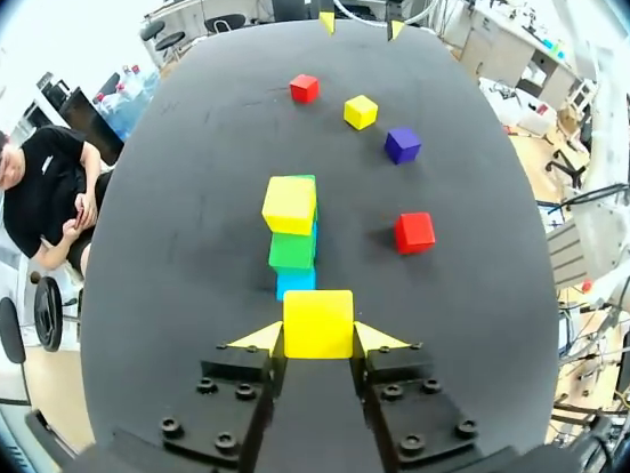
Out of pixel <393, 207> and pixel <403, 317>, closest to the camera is pixel <403, 317>.
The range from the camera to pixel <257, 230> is 24.8 centimeters.
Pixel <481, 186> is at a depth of 25.5 centimeters.
